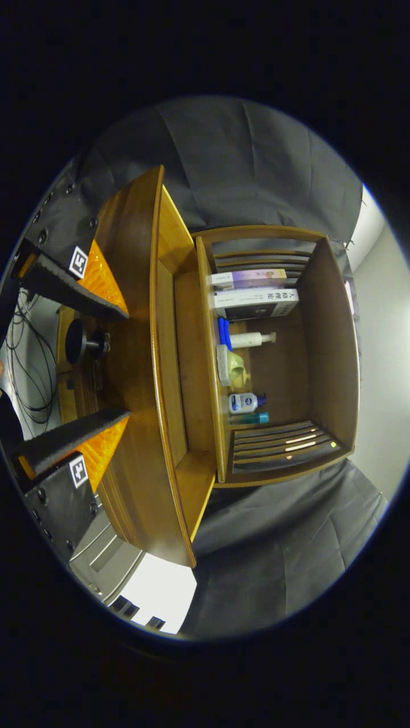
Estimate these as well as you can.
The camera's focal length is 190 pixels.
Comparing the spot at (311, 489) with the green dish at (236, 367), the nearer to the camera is the green dish at (236, 367).
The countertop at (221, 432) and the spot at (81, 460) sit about 32 cm from each other.
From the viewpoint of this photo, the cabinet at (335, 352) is 37 cm away.
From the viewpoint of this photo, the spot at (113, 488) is 14 cm away.
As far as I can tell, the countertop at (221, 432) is 35 cm from the camera.
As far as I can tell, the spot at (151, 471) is 13 cm from the camera.
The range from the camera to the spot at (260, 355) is 64 cm.
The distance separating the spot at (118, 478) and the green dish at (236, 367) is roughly 31 cm.
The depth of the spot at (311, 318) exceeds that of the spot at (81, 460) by 44 cm.
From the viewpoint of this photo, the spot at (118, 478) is 14 cm away.
